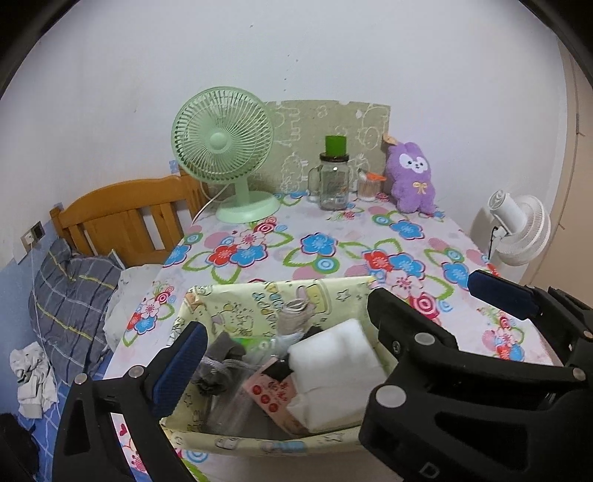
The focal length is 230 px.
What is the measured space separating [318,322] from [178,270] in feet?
1.00

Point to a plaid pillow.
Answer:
[70,292]

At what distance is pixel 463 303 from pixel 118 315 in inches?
27.97

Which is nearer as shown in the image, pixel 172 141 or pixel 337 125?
pixel 172 141

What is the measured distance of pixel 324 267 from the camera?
39.7 cm

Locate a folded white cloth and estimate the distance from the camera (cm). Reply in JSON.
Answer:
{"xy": [333, 356], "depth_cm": 17.3}

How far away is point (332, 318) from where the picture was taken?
246mm

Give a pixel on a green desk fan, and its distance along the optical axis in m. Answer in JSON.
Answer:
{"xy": [226, 148], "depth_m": 0.391}

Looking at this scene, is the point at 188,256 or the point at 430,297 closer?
the point at 430,297

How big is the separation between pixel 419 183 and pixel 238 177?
0.46 metres

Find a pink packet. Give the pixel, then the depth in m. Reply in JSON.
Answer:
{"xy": [267, 397], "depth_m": 0.166}

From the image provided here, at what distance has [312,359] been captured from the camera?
6.80 inches

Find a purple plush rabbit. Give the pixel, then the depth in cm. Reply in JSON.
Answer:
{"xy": [409, 178], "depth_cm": 53.3}

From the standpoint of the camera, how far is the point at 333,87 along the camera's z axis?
494mm

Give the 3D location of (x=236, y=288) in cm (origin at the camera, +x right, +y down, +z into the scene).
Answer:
(-6.2, 2.9, 22.0)

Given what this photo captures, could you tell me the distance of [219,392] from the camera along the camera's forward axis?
0.16 meters

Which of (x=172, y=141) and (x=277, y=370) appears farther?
(x=172, y=141)

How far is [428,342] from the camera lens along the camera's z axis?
61mm

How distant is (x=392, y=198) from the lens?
0.64 m

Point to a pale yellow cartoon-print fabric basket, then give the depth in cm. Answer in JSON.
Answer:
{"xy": [259, 292], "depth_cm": 22.3}

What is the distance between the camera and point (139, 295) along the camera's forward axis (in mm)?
446

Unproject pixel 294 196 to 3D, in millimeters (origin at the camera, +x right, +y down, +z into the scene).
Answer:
(-12, -187, 658)

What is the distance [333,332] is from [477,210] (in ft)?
2.94
